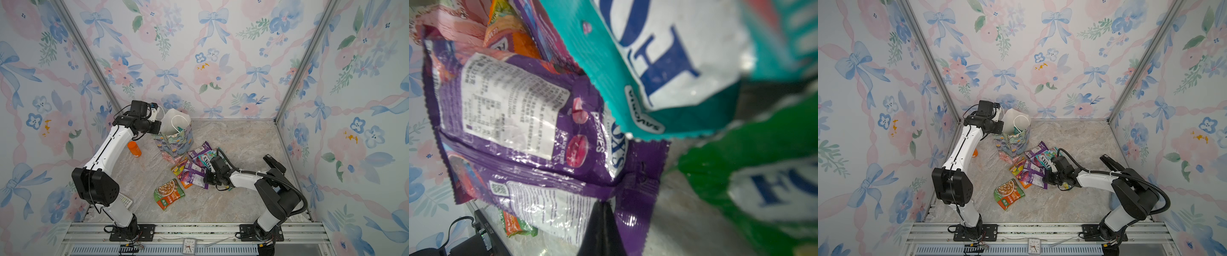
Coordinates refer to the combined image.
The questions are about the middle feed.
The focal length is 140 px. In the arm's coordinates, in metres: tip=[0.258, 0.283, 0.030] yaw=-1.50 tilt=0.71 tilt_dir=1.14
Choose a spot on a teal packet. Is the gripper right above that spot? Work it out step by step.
Teal packet: pixel (663, 66)
Going straight down, the gripper lands at: (600, 210)
Gap right in the picture ≈ 0.041 m
Gap up in the picture ≈ 0.074 m
Picture right, in the arm's axes = (cos(yaw), sin(yaw)) = (cos(-1.50), sin(-1.50)) = (0.071, -0.997)
Picture up, in the arm's axes = (-sin(yaw), cos(yaw)) = (0.997, 0.071)
Move = gap right × picture right + gap up × picture up = 0.041 × (0.071, -0.997) + 0.074 × (0.997, 0.071) = (0.077, -0.036) m
Target = tip + move = (0.258, 0.283) + (0.077, -0.036) = (0.335, 0.247) m
Length of the move = √(0.077² + (-0.036)²) = 0.085 m
Lined up (within 0.02 m)? 0.085 ≥ 0.02, so no
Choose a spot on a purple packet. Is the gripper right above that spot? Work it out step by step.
Purple packet: pixel (533, 141)
Going straight down, the gripper lands at: (600, 210)
Gap right in the picture ≈ -0.022 m
Gap up in the picture ≈ 0.047 m
Picture right, in the arm's axes = (cos(yaw), sin(yaw)) = (cos(-1.50), sin(-1.50)) = (0.071, -0.997)
Picture up, in the arm's axes = (-sin(yaw), cos(yaw)) = (0.997, 0.071)
Move = gap right × picture right + gap up × picture up = -0.022 × (0.071, -0.997) + 0.047 × (0.997, 0.071) = (0.045, 0.025) m
Target = tip + move = (0.258, 0.283) + (0.045, 0.025) = (0.303, 0.308) m
Length of the move = √(0.045² + 0.025²) = 0.051 m
Lined up (within 0.02 m)? 0.051 ≥ 0.02, so no
